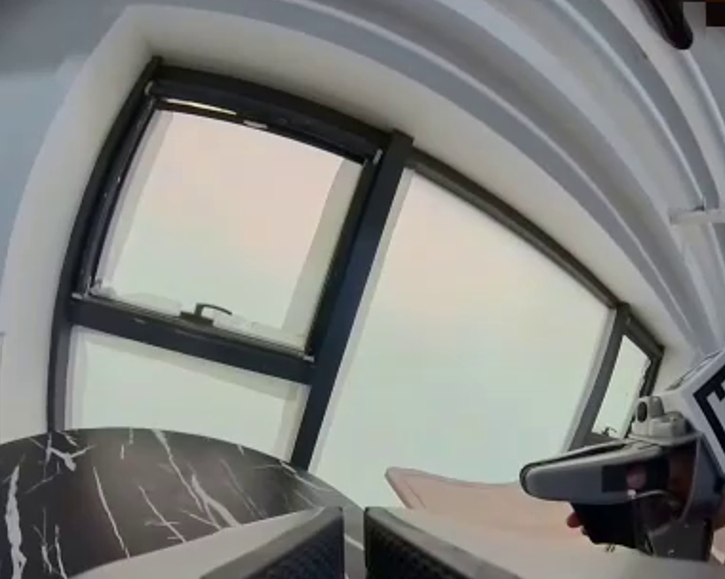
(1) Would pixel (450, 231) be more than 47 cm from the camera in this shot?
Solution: Yep.
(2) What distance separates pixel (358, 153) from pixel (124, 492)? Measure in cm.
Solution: 110.9 cm.
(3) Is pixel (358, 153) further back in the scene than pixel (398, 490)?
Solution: Yep.
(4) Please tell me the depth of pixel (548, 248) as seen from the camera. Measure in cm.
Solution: 125.1 cm.
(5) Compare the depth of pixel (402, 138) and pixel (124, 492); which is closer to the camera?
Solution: Pixel (124, 492).
